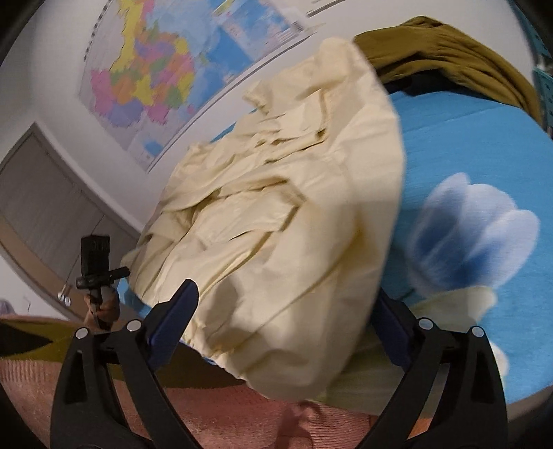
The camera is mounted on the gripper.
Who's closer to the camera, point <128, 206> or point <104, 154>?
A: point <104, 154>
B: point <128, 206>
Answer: A
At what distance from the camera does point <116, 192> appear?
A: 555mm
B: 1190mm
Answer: B
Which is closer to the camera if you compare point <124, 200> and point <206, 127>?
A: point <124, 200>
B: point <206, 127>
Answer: B
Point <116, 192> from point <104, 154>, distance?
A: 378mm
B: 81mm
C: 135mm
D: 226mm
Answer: A
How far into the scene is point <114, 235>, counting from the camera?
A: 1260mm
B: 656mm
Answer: A
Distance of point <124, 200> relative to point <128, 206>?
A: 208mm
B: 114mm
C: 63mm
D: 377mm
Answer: C
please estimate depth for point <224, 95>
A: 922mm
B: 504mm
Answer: B
